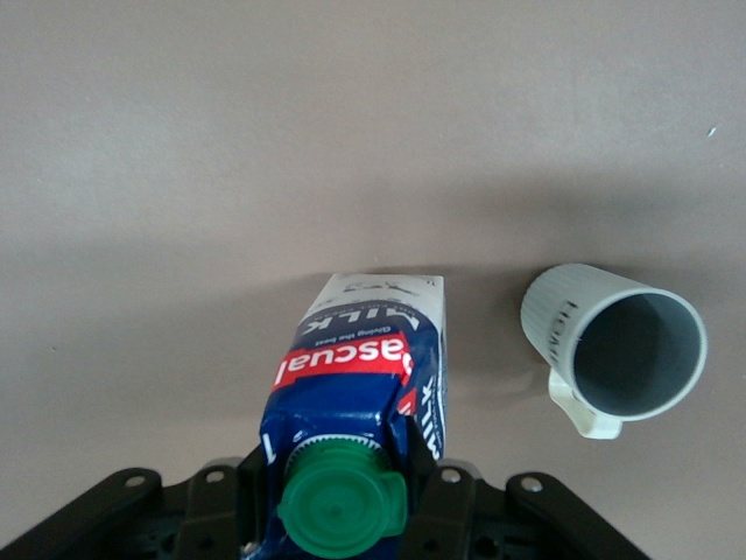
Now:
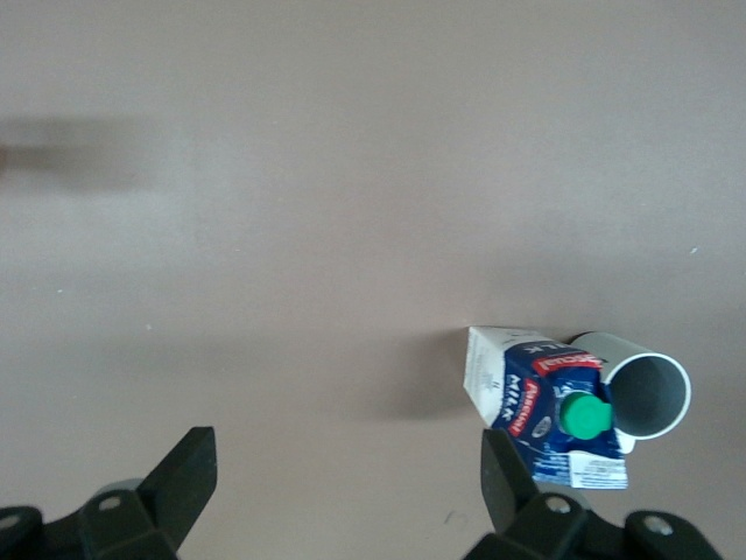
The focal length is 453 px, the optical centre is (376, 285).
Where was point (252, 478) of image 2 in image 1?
hidden
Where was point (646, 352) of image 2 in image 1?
[634, 289]
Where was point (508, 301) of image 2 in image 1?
[437, 228]
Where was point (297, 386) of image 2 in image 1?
[154, 368]
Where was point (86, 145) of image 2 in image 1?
out of view
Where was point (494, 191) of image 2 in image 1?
[402, 62]
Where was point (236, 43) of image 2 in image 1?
out of view
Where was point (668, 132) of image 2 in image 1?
out of view
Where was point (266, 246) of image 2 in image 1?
[76, 173]
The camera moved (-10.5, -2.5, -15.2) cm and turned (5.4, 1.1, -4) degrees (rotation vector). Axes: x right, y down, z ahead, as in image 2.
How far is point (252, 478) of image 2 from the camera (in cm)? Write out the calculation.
Same point in image 1: hidden, so can't triangulate
Depth ≈ 51.8 cm
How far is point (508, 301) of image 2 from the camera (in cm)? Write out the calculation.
Same point in image 1: (437, 228)
Lens distortion: small
With the camera's turn undone = (437, 228) rotated by (-5.4, -1.1, 4) degrees = (430, 275)
Parallax in x = 430 - 508 = -78 px
Pixels from centre = 430 - 376 = 54 px
Depth = (focal length * move right - pixels from centre * move ahead) / parallax = (453 * (-10.5) - 54 * (-15.2)) / (-78) = (-4756.5 - (-820.8)) / (-78) = -3935.7 / (-78) = 50.5 cm
